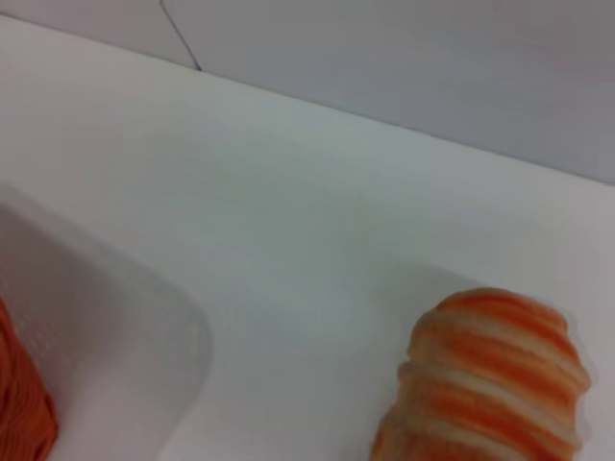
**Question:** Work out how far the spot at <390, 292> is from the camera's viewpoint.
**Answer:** ~25.9 cm

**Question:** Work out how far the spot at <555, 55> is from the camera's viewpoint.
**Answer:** ~20.8 cm

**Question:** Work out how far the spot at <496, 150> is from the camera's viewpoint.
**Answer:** ~27.8 cm

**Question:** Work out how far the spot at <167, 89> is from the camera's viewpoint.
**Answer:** ~35.8 cm

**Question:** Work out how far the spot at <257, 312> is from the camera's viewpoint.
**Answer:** ~27.0 cm

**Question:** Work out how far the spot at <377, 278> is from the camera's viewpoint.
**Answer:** ~26.4 cm

